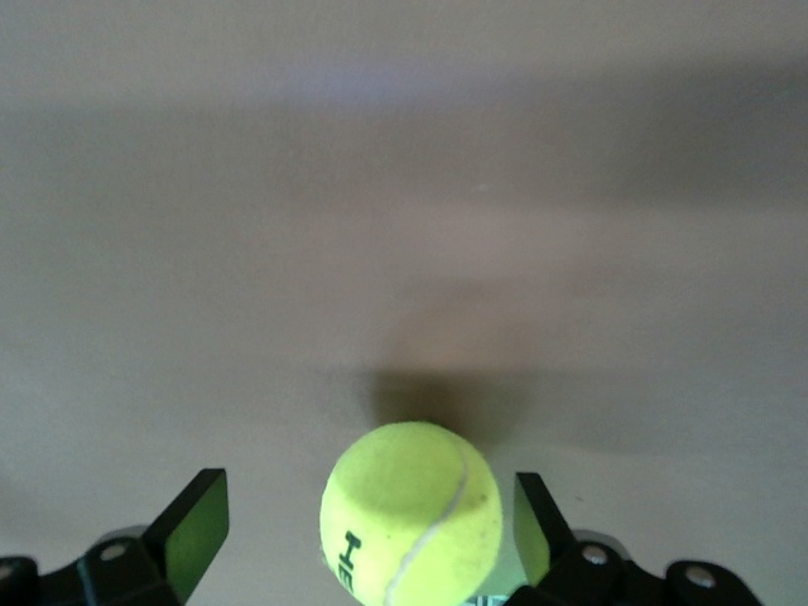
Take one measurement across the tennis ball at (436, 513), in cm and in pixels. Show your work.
True size ≈ 5.9 cm
Endpoints: (321, 513), (501, 513)
Apparent size = 501 - 321 = 180 px
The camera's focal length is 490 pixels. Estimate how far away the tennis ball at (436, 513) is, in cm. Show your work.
Distance = focal length * true size / apparent size = 490 * 5.9 / 180 = 16.1 cm
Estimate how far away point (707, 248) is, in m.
0.147
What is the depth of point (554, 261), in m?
0.159
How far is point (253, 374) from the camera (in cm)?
21.6
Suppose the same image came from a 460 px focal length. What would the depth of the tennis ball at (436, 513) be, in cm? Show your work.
Distance = focal length * true size / apparent size = 460 * 5.9 / 180 = 15.1 cm
